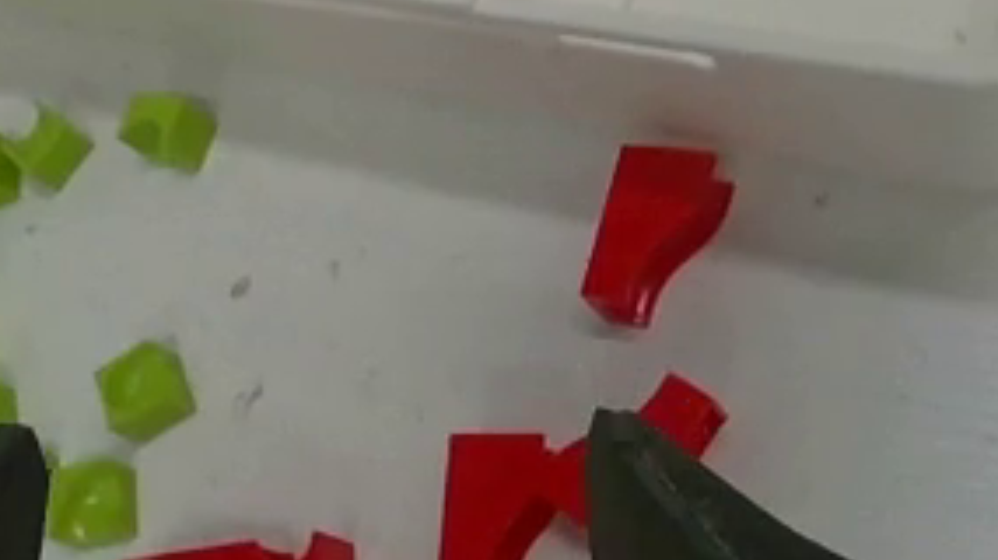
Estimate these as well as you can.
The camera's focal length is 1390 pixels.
Prompt: Considering only horizontal position, should the red lego at (x=670, y=197) be moved right or left to be centred in the frame?
Response: Left

Prompt: With an aperture of 0.9 cm, is the gripper too narrow for the red lego at (x=670, y=197)? Return a boolean.
Response: True

